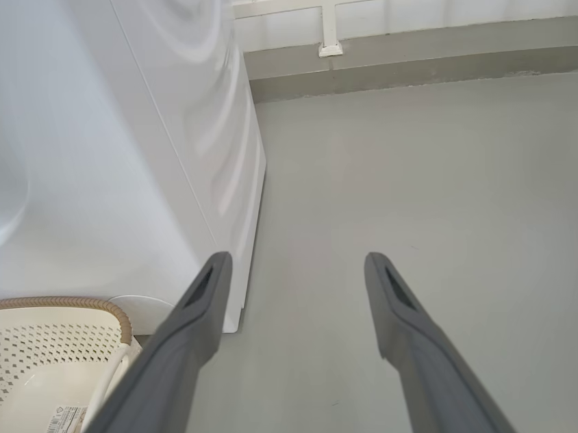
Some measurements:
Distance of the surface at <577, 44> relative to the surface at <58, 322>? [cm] 130.4
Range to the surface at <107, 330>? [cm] 42.5
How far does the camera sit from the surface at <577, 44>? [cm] 88.4
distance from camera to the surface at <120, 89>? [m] 0.238
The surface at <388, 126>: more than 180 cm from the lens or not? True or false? False.
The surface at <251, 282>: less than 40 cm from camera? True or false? False.
